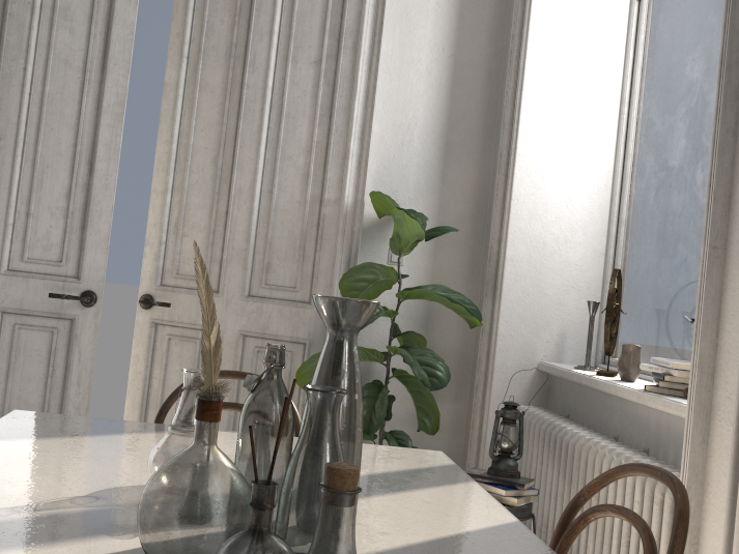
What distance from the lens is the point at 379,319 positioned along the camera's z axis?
4436mm

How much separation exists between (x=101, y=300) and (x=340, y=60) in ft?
5.35

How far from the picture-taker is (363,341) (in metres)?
4.43

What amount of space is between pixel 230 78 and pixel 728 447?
10.5 feet

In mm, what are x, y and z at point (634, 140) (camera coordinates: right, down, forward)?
(1179, -610, 4140)

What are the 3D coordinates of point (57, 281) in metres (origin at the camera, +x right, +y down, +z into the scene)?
(-1.46, 0.02, 4.25)

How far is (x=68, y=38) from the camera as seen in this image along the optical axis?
14.0 feet

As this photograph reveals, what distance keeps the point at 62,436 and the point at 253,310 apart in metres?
2.50

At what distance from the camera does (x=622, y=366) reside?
137 inches

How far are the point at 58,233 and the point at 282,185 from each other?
110cm

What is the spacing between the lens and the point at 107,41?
429cm

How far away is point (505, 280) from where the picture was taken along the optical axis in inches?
163

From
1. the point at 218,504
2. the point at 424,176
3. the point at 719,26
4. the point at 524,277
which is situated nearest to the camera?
the point at 218,504

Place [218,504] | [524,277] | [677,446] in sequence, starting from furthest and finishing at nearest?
1. [524,277]
2. [677,446]
3. [218,504]

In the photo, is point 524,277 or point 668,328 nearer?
point 668,328

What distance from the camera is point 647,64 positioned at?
4.09 meters

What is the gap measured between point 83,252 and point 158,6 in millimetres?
40767

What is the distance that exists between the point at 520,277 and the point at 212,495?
123 inches

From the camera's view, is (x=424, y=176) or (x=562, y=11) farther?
(x=424, y=176)

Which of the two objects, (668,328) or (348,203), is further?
(348,203)

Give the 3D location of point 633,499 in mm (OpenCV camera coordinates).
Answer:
(803, 677, 2873)

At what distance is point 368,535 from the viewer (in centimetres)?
153

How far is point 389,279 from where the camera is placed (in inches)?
163
